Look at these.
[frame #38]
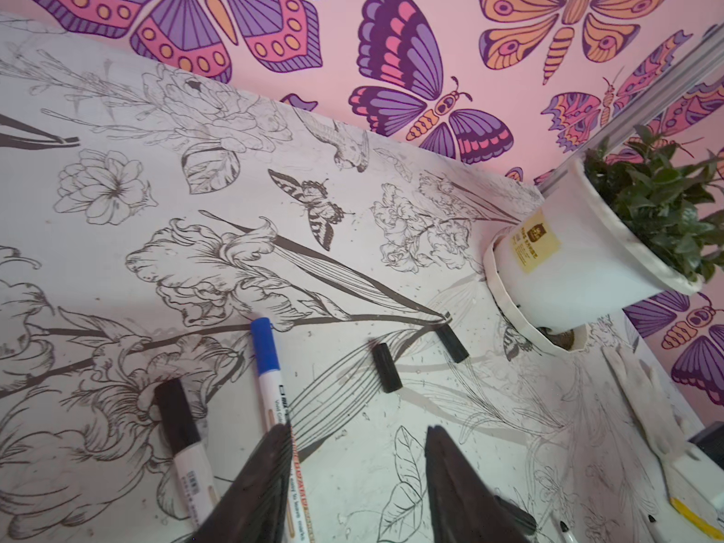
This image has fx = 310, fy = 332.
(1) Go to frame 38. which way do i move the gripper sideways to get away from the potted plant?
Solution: left
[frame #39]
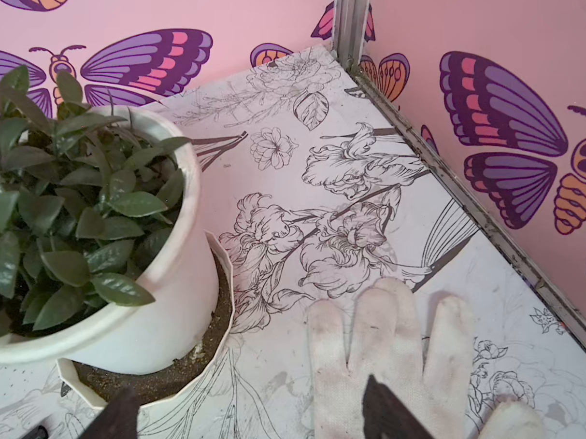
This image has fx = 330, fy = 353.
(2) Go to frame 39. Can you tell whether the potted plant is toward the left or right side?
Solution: left
